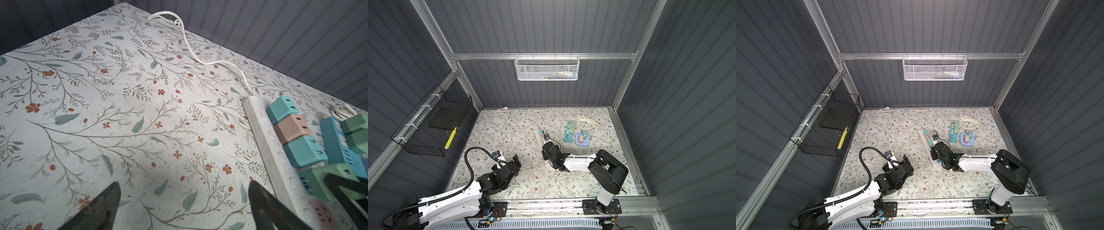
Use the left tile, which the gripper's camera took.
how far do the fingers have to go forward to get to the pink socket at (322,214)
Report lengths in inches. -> Still 2.0 inches.
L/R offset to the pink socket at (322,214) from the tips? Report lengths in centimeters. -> About 21.6 centimeters right, I think.
